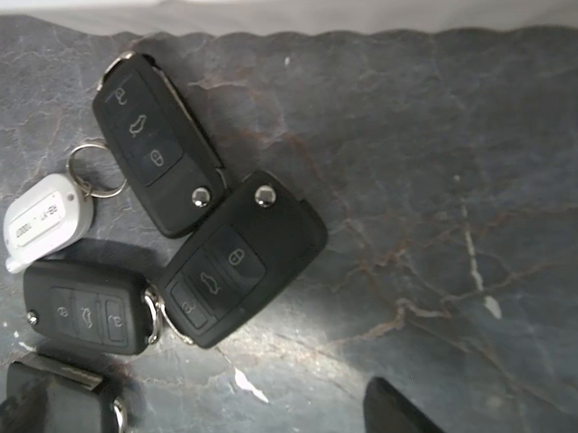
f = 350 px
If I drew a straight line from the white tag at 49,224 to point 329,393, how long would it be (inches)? Measured in 3D, the distance from the white tag at 49,224 to point 329,393 is 5.1 inches.
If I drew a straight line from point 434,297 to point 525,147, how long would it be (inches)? Measured in 3D, the distance from point 434,297 to point 525,147 is 1.8 inches.
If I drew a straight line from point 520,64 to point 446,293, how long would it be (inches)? Measured in 3D, the distance from point 520,64 to point 446,293 is 2.5 inches.
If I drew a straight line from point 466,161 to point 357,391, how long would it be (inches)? Measured in 3D, the distance from point 466,161 to point 357,391 is 3.0 inches.
